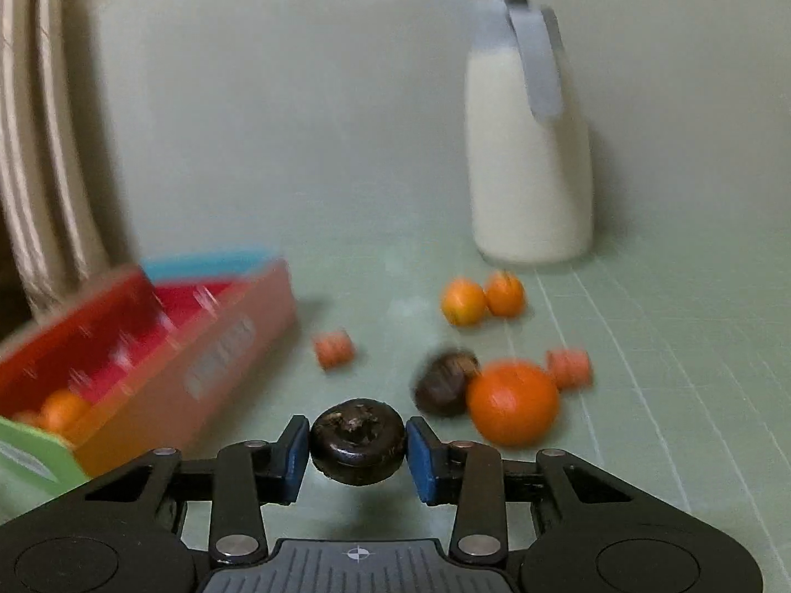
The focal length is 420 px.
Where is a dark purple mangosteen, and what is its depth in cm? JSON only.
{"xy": [358, 443], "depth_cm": 12.0}
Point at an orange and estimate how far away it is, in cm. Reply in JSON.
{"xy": [62, 409], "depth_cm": 19.5}
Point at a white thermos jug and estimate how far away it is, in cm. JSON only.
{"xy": [528, 167], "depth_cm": 32.2}
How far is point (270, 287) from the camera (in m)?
0.301
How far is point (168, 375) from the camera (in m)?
0.191
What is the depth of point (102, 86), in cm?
54.9
